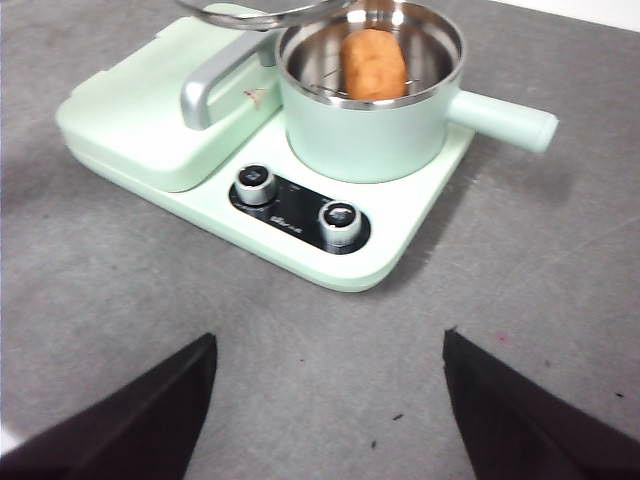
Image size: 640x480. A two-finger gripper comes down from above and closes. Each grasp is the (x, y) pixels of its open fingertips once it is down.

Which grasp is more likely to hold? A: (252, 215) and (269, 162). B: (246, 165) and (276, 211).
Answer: B

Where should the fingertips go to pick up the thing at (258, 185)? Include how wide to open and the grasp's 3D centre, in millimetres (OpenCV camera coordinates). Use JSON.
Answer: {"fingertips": [[235, 168], [278, 211]], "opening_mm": 67, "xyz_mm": [-62, -43, 391]}

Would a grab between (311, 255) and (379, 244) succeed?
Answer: No

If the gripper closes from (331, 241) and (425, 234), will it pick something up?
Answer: No

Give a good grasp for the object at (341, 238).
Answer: [[306, 227], [372, 227]]

